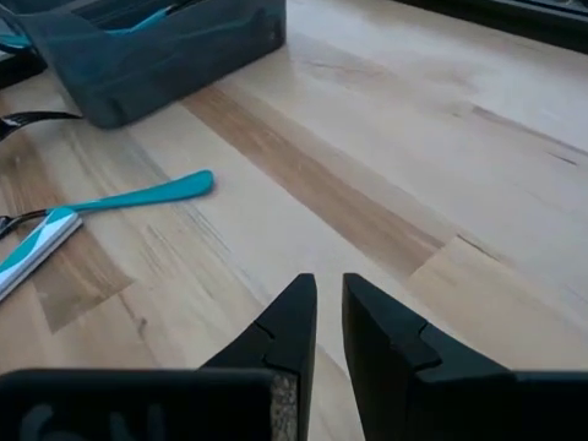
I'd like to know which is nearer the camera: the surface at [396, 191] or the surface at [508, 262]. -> the surface at [508, 262]
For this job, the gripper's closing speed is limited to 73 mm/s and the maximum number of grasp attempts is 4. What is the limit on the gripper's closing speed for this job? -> The gripper's closing speed is limited to 73 mm/s.
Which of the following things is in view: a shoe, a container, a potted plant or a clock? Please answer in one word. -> Container
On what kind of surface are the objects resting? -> A light wooden surface
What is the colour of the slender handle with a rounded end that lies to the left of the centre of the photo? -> Teal
